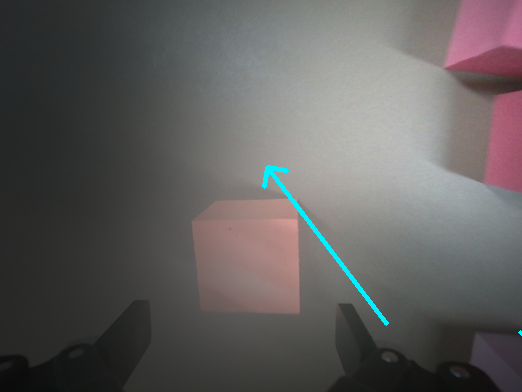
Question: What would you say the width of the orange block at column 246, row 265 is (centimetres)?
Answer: 6

